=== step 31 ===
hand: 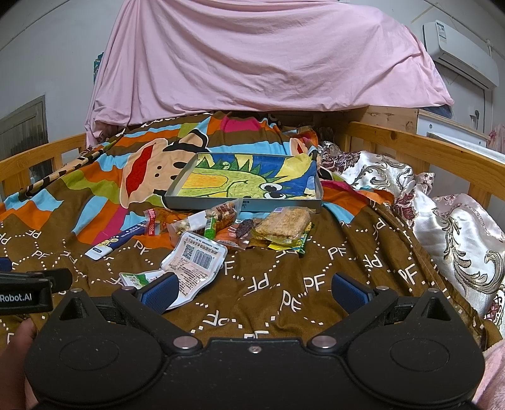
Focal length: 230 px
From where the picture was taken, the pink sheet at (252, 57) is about 0.74 m away.
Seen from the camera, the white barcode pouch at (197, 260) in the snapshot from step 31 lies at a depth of 0.33 m.
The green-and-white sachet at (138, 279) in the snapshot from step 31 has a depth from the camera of 0.30 m.
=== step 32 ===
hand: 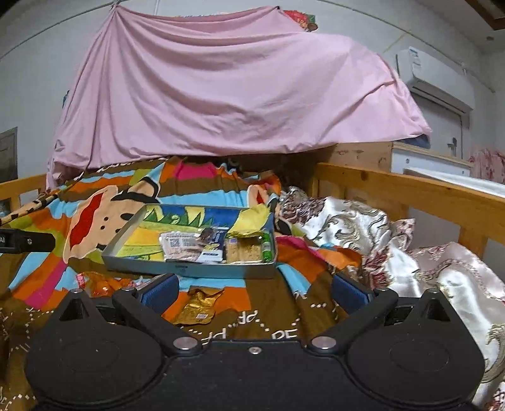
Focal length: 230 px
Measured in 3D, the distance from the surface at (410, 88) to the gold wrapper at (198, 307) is 1.62 m.
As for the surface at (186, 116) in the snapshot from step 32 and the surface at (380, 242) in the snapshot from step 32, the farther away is the surface at (186, 116) in the snapshot from step 32.
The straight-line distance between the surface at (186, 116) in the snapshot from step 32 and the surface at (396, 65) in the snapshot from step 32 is 1.38 m.
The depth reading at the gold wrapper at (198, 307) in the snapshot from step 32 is 0.32 m.
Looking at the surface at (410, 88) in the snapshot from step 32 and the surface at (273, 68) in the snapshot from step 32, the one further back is the surface at (410, 88) in the snapshot from step 32.
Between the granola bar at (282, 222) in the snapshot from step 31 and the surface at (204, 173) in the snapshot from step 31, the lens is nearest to the granola bar at (282, 222) in the snapshot from step 31.
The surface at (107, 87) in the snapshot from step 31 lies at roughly 0.81 m from the camera.
